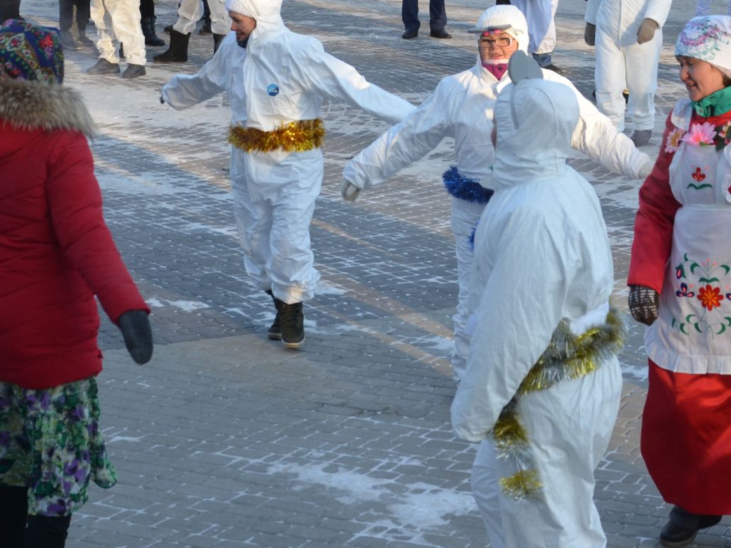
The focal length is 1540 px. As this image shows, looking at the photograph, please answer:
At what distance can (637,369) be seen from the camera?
290 inches

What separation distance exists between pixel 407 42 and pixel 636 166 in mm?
10289

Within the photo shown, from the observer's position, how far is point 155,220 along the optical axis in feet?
32.7

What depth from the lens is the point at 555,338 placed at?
4.29m

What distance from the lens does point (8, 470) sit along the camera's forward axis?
497 centimetres

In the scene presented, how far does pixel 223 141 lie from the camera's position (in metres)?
12.3

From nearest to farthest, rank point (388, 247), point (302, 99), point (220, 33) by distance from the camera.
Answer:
point (302, 99), point (388, 247), point (220, 33)

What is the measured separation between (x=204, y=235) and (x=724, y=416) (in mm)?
4950

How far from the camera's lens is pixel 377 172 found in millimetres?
6696

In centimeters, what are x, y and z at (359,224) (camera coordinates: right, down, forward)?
(-4, -32, 999)

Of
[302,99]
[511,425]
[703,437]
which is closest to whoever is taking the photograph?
[511,425]

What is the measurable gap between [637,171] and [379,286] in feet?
9.11

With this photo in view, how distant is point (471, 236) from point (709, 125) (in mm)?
1756

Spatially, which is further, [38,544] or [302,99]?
[302,99]

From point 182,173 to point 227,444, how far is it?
16.7ft

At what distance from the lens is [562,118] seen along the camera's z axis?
4321 mm

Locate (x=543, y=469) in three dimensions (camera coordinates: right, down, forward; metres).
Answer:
(0.49, 0.55, 4.31)

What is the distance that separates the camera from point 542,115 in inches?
168

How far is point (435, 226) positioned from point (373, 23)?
7927mm

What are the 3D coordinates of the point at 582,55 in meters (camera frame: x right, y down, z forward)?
(2.20, -2.22, 15.63)

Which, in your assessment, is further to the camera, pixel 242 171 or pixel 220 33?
pixel 220 33

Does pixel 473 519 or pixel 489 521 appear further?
pixel 473 519

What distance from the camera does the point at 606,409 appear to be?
440 centimetres
